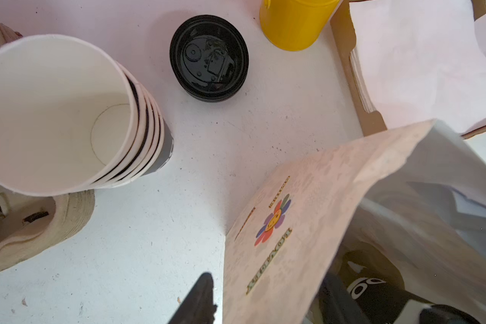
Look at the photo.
**Question:** L/R offset to the black lid from the tips? [cm] Use a full sentence.
**Answer:** In the left-right direction, the black lid is displaced from the claw by 7.2 centimeters left.

**Question:** I need the approach-axis distance from the fingertips to the black lid. [cm] Use a full sentence.
**Answer:** Along the tool axis, the black lid sits beyond the tool tip by 26.9 centimeters.

